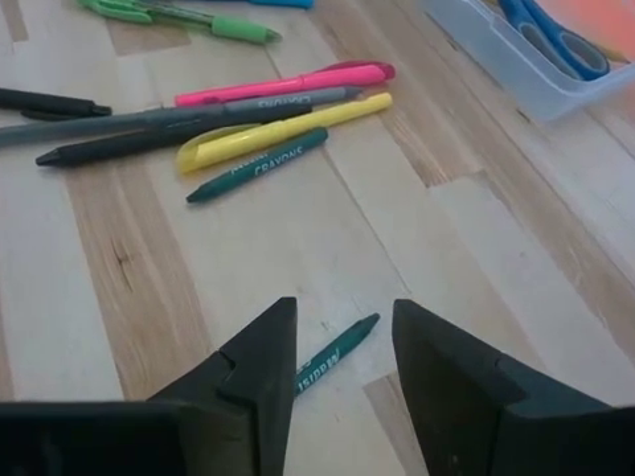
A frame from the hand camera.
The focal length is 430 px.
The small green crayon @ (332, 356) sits 0.180 m from the camera.
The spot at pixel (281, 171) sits 0.231 m from the camera.
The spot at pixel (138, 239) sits 0.196 m from the camera.
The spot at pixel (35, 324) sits 0.170 m from the camera.
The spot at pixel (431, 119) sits 0.272 m from the camera.
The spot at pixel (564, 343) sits 0.210 m from the camera.
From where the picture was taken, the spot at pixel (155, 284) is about 0.188 m away.
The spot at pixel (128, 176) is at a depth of 0.212 m.
